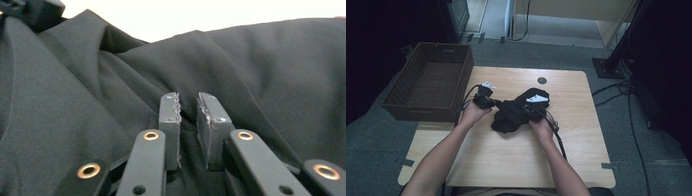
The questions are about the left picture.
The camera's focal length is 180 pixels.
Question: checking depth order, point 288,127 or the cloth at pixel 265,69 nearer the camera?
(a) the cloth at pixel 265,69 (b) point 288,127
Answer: b

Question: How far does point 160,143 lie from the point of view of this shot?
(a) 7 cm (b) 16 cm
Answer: a

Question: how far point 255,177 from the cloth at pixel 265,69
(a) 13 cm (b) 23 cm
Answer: a

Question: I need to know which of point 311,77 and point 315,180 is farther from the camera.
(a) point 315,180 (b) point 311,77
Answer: b

